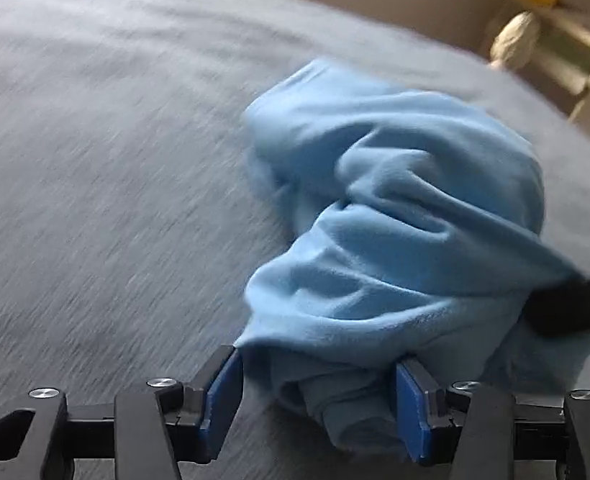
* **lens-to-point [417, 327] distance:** 14.1 centimeters.
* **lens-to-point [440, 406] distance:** 10.2 centimeters.
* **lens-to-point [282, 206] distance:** 29.1 centimeters.
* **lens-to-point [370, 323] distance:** 14.2 centimeters.
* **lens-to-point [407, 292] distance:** 15.2 centimeters.
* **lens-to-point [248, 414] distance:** 18.3 centimeters.
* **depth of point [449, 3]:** 153.3 centimeters.
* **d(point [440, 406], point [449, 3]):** 169.0 centimeters.
